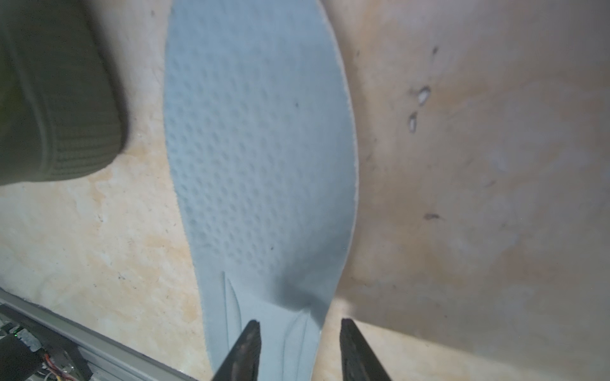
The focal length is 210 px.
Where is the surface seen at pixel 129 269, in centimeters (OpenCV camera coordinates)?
(-12.7, 4.8, 15.8)

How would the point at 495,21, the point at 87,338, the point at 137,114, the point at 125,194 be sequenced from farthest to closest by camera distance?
the point at 87,338 → the point at 125,194 → the point at 137,114 → the point at 495,21

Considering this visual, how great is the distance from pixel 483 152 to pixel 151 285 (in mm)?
199

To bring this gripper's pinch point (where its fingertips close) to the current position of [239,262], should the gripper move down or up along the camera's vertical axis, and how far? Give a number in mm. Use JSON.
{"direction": "up", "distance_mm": 23}

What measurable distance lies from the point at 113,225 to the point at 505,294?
207 millimetres

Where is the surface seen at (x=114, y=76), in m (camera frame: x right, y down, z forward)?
(-0.084, -0.052, 0.096)

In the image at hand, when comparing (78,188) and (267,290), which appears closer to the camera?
(267,290)

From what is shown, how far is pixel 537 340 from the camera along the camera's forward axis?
0.072 metres

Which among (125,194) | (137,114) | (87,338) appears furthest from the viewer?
(87,338)

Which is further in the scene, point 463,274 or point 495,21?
point 463,274

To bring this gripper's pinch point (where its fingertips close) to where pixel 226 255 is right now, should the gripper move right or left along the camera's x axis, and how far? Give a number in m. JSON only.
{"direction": "left", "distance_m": 0.037}

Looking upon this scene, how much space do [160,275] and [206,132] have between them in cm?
11.1

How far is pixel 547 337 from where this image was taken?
7.0 cm

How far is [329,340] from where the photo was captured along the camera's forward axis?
0.354 ft

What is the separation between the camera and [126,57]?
0.090 m

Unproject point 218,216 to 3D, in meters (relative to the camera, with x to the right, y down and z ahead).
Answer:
(-0.037, 0.007, 0.096)

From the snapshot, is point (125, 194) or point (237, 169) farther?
point (125, 194)

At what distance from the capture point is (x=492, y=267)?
69 millimetres

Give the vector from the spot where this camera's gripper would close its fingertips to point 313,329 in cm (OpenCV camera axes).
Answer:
(0.5, 0.7, 0.7)

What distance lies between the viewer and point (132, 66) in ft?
0.298

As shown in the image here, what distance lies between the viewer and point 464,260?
2.80 inches

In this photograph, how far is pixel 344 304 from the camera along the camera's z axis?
0.313 feet

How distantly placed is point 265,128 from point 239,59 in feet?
0.070

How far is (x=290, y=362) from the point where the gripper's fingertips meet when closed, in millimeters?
40

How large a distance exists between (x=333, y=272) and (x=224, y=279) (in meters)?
0.058

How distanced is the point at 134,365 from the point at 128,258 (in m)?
0.159

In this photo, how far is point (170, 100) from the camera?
3.29 inches
